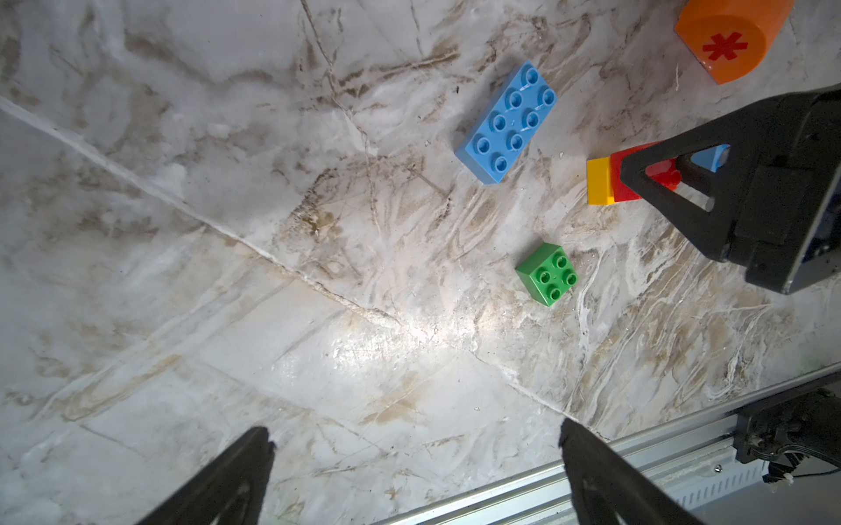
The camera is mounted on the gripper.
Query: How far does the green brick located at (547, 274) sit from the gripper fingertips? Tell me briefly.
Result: Straight-line range from the fingertips to the green brick located at (547, 274): 0.160 metres.
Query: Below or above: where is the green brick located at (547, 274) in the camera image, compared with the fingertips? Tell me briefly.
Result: In the camera image, the green brick located at (547, 274) is above the fingertips.
